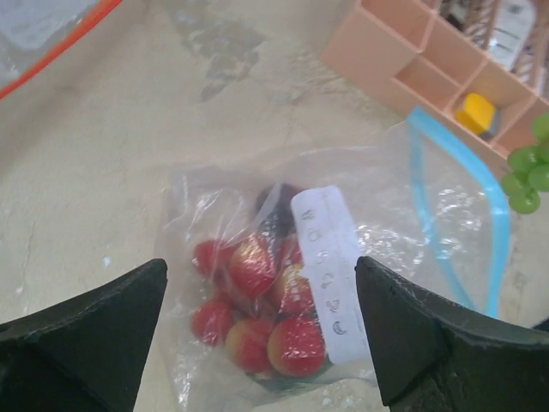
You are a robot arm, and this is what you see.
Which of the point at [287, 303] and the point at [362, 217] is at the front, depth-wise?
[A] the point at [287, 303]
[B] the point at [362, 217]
A
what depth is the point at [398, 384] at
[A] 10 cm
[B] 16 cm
A
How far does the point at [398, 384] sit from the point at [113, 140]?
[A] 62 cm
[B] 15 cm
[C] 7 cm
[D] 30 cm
D
